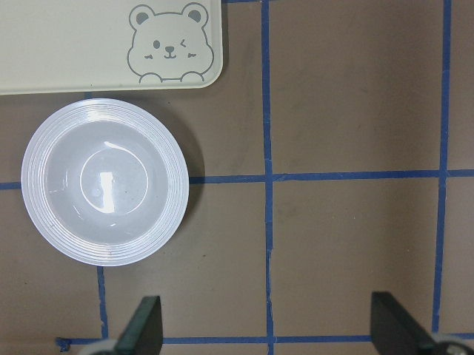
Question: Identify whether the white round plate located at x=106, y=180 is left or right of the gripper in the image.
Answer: Left, no doubt.

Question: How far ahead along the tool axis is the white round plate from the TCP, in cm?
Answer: Around 32 centimeters to go.

